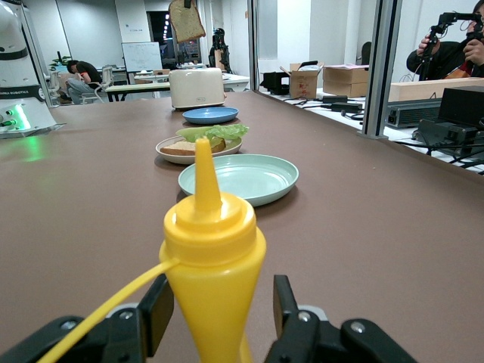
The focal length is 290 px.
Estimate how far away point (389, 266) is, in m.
0.300
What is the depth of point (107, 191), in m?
0.509
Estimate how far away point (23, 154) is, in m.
0.751
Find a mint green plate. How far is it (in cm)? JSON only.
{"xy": [259, 179], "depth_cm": 50.9}
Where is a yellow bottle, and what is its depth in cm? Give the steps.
Position in the image: (214, 237)
Edges: (163, 242), (261, 262)
Span in the image = √((261 - 163)² + (262 - 242)²) = 100 px
Real span ≈ 3.9 cm
Distance from the camera = focal length × real span / span in the image = 290 × 3.9 / 100 = 11.3 cm
